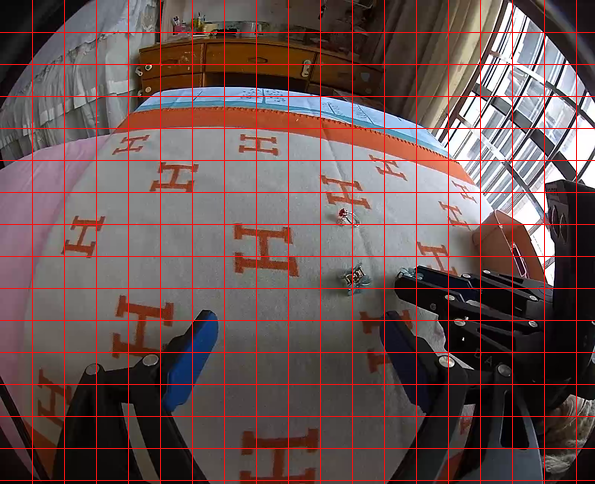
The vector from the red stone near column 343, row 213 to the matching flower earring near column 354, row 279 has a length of 0.065m.
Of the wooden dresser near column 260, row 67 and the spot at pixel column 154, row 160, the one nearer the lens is the spot at pixel column 154, row 160.
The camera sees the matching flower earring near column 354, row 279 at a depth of 0.161m.
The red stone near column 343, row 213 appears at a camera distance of 0.196m.
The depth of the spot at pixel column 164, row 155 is 0.211m.
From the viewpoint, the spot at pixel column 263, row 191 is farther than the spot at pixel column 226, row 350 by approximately 0.078m.
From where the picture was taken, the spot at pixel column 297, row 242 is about 0.179m away.
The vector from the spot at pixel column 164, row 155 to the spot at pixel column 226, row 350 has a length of 0.217m.
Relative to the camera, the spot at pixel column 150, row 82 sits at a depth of 0.699m.
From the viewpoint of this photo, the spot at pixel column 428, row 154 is 0.356m away.
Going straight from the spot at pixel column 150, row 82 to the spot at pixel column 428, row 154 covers 1.201m.
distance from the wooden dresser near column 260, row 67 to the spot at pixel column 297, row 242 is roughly 1.021m
